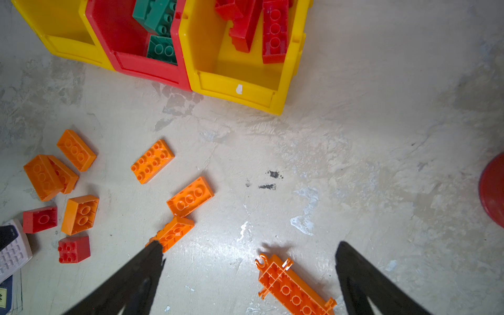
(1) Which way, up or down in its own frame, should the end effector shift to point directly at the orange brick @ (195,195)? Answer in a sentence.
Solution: For pointing at the orange brick @ (195,195), the required vertical shift in the gripper frame is down.
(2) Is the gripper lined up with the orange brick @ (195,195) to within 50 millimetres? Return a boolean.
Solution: false
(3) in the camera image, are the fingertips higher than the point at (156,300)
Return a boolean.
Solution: True.
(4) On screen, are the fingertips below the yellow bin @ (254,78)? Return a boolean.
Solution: True.
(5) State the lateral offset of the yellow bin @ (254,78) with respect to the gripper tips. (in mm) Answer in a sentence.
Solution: Lining my fingers up with the yellow bin @ (254,78) takes a sideways move of 11 millimetres to the right.
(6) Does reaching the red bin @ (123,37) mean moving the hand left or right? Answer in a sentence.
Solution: With respect to the fingers, the red bin @ (123,37) is located on the left.
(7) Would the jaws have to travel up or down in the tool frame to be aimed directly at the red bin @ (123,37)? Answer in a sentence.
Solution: To aim directly at the red bin @ (123,37), the end effector must shift, in its own frame, up.
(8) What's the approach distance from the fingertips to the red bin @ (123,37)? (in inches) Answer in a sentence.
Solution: Measured along the approach axis, the fingertips are short of the red bin @ (123,37) by 8.6 inches.
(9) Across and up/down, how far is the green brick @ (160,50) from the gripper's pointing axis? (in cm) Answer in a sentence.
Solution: The in-plane displacement from the gripper axis to the green brick @ (160,50) amounts to 12.2 centimetres to the left and 9.9 centimetres up.
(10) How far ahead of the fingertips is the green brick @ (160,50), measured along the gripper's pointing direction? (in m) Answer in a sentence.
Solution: The green brick @ (160,50) lies ahead of the gripper tips, along the gripper axis, by 0.225 metres.
